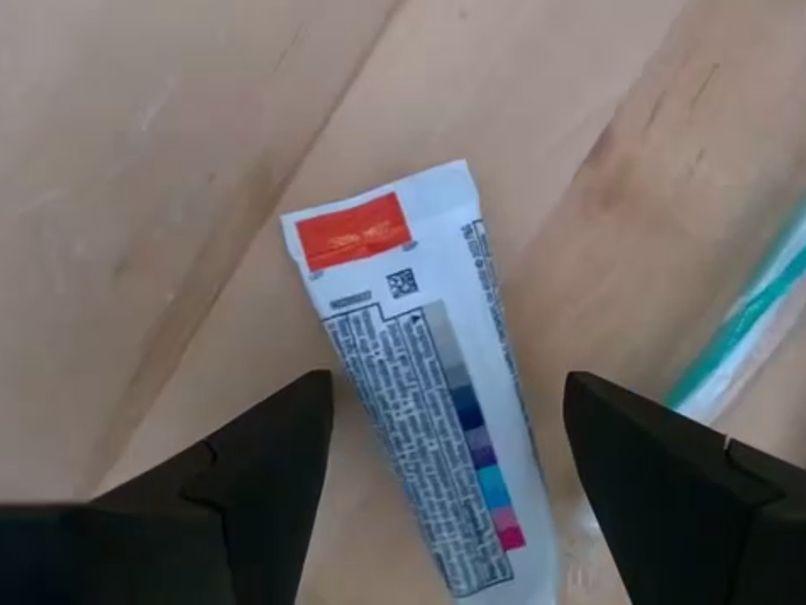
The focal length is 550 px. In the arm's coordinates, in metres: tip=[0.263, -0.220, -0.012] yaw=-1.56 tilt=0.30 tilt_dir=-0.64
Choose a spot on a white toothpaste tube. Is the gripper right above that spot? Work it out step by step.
White toothpaste tube: at (415, 377)
Spot straight below the gripper: (453, 400)
Offset right in the image ≈ -0.012 m
Offset up in the image ≈ 0.009 m
Image right, in the arm's axes = (cos(yaw), sin(yaw)) = (cos(-1.56), sin(-1.56)) = (0.011, -1.000)
Image up, in the arm's axes = (-sin(yaw), cos(yaw)) = (1.000, 0.011)
Move = offset right × image right + offset up × image up = -0.012 × (0.011, -1.000) + 0.009 × (1.000, 0.011) = (0.009, 0.012) m
Target = tip + move = (0.263, -0.220) + (0.009, 0.012) = (0.272, -0.208) m
Length of the move = √(0.009² + 0.012²) = 0.015 m
Lined up (within 0.02 m)? 0.015 < 0.02, so yes
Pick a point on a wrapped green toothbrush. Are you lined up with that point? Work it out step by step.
Wrapped green toothbrush: at (779, 273)
Spot straight below the gripper: (453, 400)
Offset right in the image ≈ 0.062 m
Offset up in the image ≈ 0.025 m
Image right, in the arm's axes = (cos(yaw), sin(yaw)) = (cos(-1.56), sin(-1.56)) = (0.011, -1.000)
Image up, in the arm's axes = (-sin(yaw), cos(yaw)) = (1.000, 0.011)
Move = offset right × image right + offset up × image up = 0.062 × (0.011, -1.000) + 0.025 × (1.000, 0.011) = (0.026, -0.062) m
Target = tip + move = (0.263, -0.220) + (0.026, -0.062) = (0.289, -0.282) m
Length of the move = √(0.026² + (-0.062)²) = 0.067 m
Lined up (within 0.02 m)? 0.067 ≥ 0.02, so no
